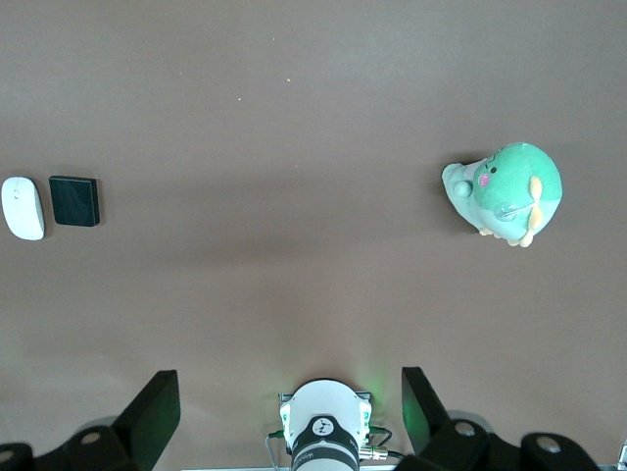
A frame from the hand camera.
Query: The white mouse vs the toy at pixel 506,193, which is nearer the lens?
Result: Going with the toy.
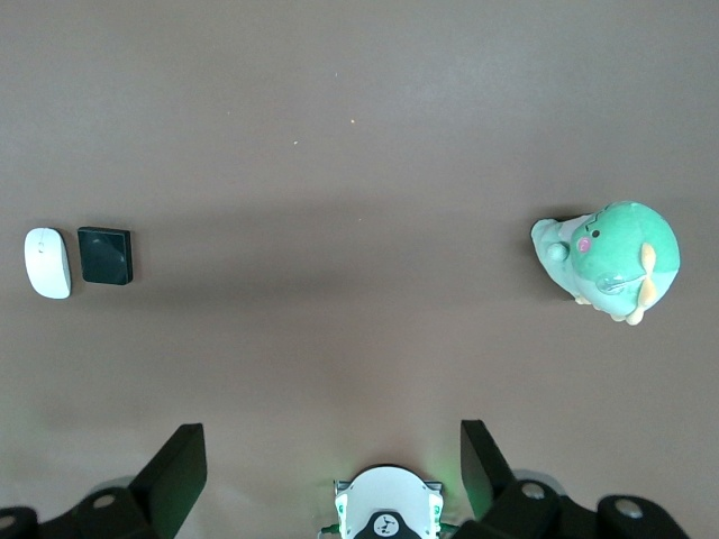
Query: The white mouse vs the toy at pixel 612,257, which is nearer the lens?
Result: Going with the toy.
